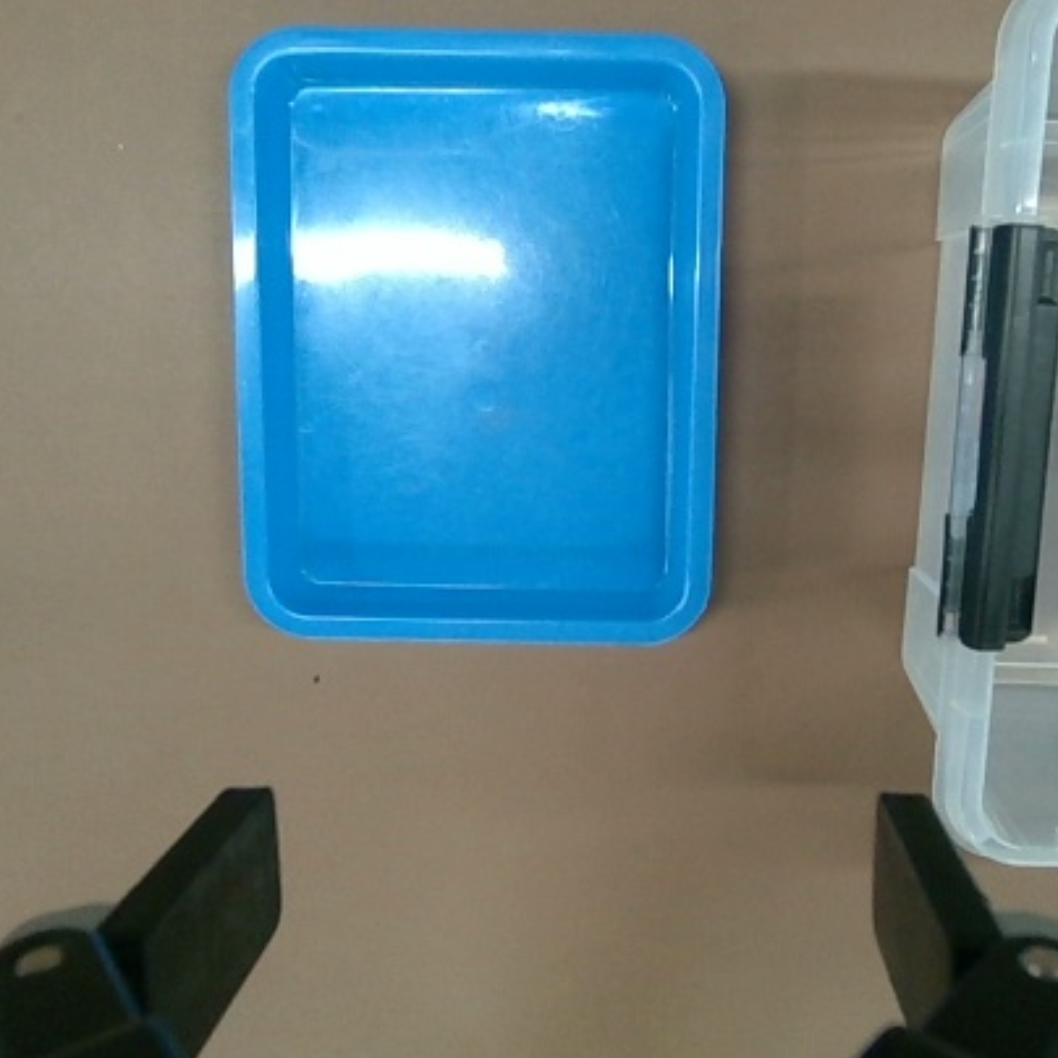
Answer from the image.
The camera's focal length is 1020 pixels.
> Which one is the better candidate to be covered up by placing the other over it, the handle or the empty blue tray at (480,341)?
The handle
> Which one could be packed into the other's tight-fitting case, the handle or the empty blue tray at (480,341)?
The handle
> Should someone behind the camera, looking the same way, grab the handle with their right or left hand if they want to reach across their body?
Left
